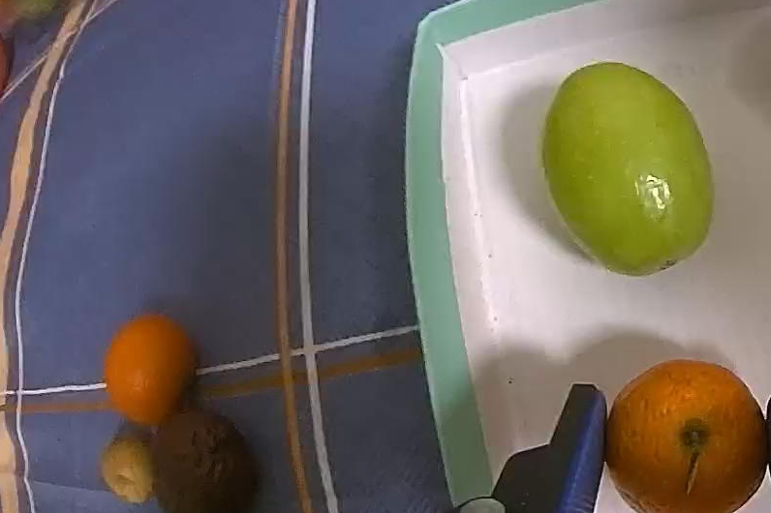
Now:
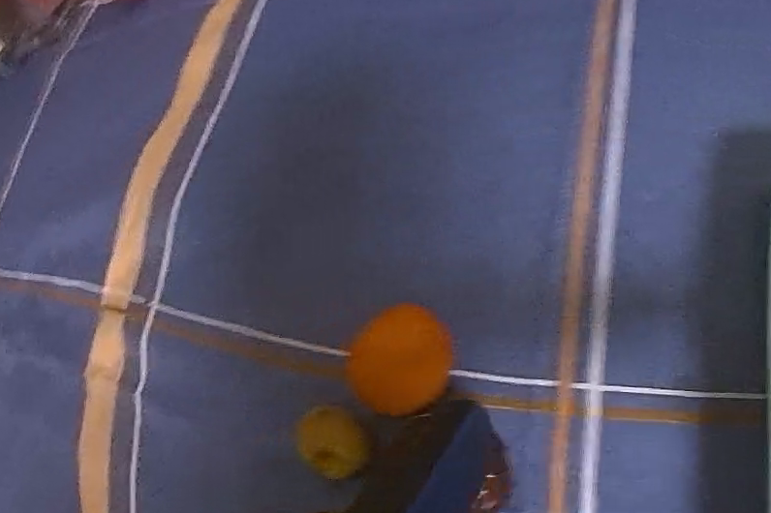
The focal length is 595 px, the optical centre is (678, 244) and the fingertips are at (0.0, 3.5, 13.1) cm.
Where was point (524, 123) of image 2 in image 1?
[235, 109]
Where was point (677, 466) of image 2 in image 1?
[396, 413]
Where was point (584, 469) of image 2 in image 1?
[315, 438]
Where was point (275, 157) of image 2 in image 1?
[73, 224]
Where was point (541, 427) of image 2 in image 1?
[276, 404]
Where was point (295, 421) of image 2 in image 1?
[101, 457]
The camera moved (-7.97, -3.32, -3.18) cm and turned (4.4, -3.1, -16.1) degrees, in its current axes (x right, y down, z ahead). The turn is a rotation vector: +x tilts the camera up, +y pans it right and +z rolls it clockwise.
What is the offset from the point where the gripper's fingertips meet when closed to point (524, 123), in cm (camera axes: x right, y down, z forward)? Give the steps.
Match in image 1: (235, 109)
Lens distortion: too large to triangulate
Depth by eye ≈ 21.9 cm
Right of the camera ≈ -5.9 cm
Down from the camera ≈ -4.6 cm
From the fingertips = (right, down, depth) - fingertips = (-5.9, -4.6, 21.9) - (0.0, 3.5, 13.1) = (-5.9, -8.1, 8.8) cm
If I closed now, would that point be between the fingertips? no
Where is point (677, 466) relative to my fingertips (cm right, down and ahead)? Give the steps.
Match in image 1: (396, 413)
Lens distortion: too large to triangulate
Depth by eye ≈ 17.7 cm
Right of the camera ≈ 0.0 cm
Down from the camera ≈ 6.9 cm
From the fingertips = (right, down, depth) - fingertips = (0.0, 6.9, 17.7) - (0.0, 3.5, 13.1) = (0.0, 3.4, 4.6) cm
If I closed now, would that point be between the fingertips? no
